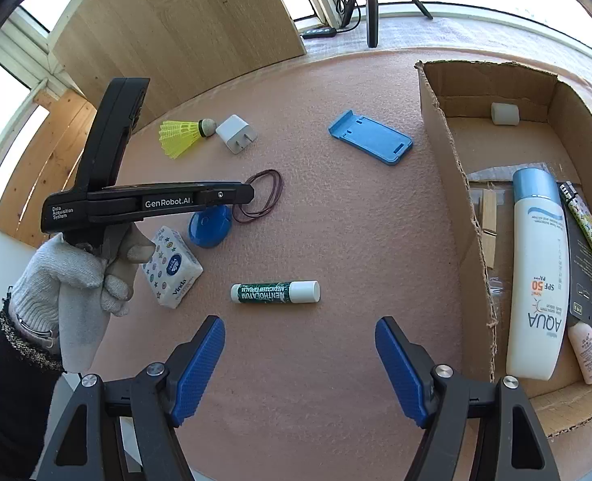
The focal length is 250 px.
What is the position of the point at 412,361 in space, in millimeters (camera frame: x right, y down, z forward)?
(41, 42, 73)

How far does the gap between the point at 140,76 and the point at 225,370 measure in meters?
0.586

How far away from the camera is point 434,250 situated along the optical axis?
0.158m

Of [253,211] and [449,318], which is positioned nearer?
[449,318]

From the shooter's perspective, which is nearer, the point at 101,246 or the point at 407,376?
the point at 407,376

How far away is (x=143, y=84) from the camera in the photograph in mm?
120

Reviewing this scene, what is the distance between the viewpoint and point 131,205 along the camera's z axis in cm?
12.9

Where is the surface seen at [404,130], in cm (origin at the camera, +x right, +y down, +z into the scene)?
(10.2, -10.6, 20.5)

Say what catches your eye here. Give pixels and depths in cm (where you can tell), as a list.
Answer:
- band [275, 191]
- sunscreen bottle [535, 276]
- green lip balm tube [275, 293]: 17.8 cm
- cardboard box [444, 155]: 14.1 cm

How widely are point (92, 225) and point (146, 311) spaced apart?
169 millimetres

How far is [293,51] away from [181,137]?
0.773 feet

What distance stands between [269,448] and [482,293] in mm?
184

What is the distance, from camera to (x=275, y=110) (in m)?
0.290

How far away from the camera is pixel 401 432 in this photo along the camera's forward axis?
0.388 feet

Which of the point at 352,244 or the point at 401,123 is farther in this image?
the point at 401,123

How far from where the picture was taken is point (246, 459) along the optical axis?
0.145 meters

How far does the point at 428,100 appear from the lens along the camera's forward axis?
142 millimetres

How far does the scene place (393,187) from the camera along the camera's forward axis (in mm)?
189
